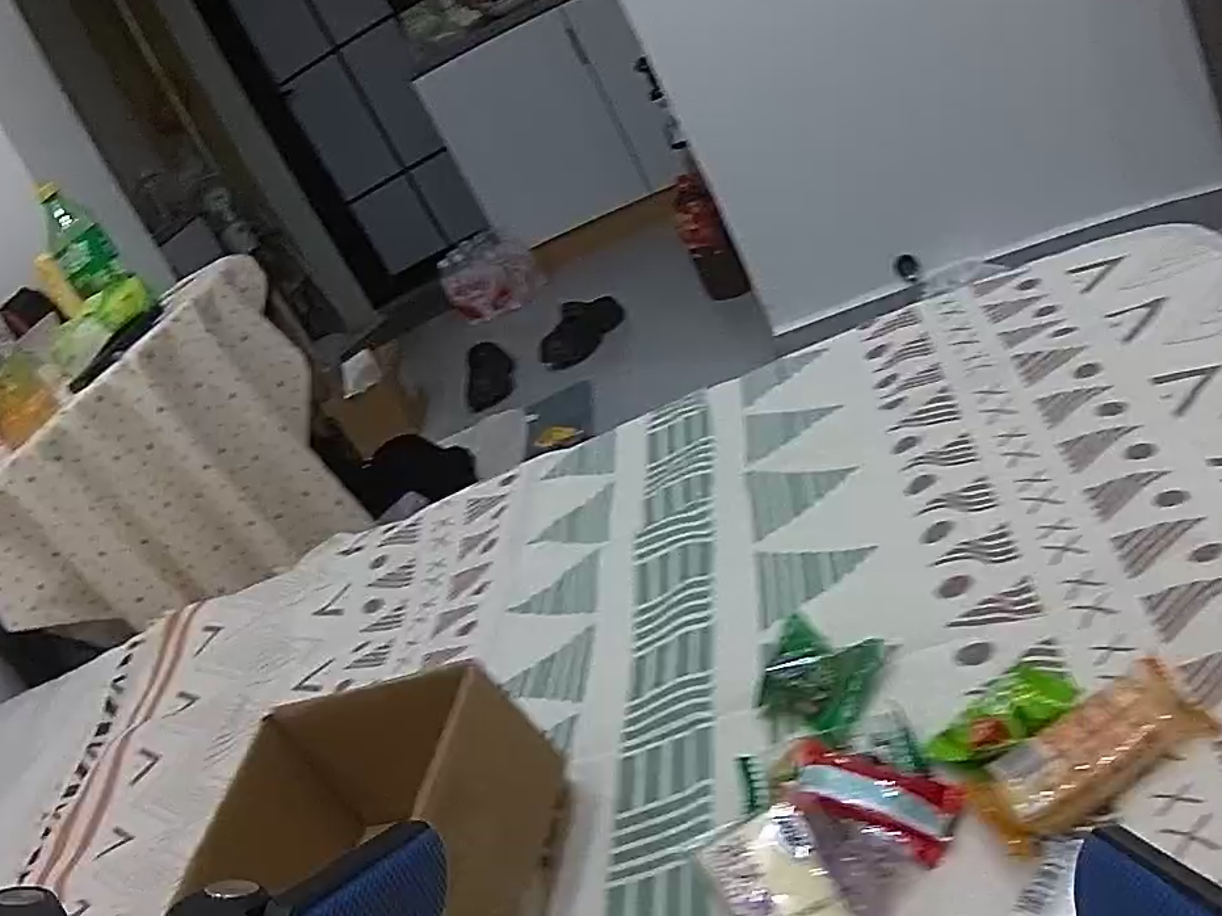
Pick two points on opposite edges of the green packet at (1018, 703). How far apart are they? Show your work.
True size ≈ 6.5 cm
Endpoints: (935, 761), (1063, 673)
Size in the image = √((1063 - 935)² + (761 - 673)²) = 155 px
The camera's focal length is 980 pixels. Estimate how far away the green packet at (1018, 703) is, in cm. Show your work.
Distance = focal length × true size / size in the image = 980 × 6.5 / 155 = 41.1 cm
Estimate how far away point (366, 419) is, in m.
2.166
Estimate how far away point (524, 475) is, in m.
0.798
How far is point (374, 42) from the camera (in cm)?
275.1
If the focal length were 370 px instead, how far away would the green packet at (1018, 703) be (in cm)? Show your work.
Distance = focal length × true size / size in the image = 370 × 6.5 / 155 = 15.5 cm
